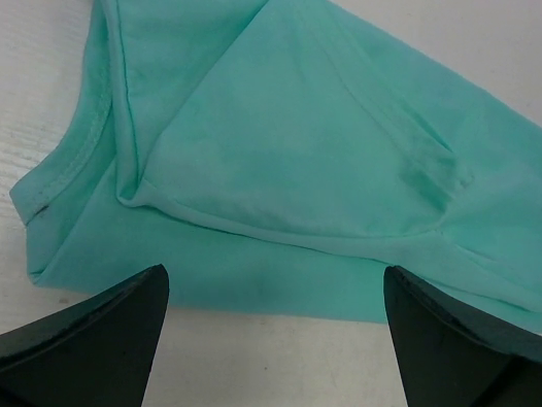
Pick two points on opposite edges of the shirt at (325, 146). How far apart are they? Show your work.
Real size ≈ 19.2 cm
Edge pixels: (311, 316), (338, 7)
Apparent size = √((338 − 311)² + (316 − 7)²) = 310 px
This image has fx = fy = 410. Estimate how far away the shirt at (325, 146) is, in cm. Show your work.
Depth = focal length × real size / apparent size = 410 × 19.2 / 310 = 25.4 cm
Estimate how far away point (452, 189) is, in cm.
28.2
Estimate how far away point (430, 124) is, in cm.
28.6
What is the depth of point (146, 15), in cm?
18.8
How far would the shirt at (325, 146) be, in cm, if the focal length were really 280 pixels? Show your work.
Depth = focal length × real size / apparent size = 280 × 19.2 / 310 = 17.3 cm
